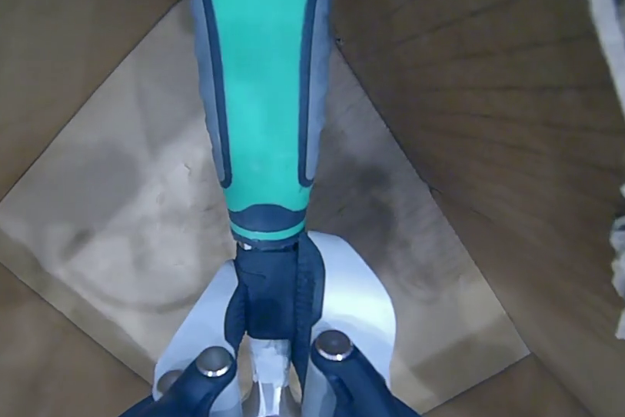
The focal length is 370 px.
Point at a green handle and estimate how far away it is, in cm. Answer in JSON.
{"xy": [260, 4], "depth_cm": 6.7}
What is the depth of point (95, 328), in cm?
23.4
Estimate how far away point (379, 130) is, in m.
0.189
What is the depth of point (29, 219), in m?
0.206
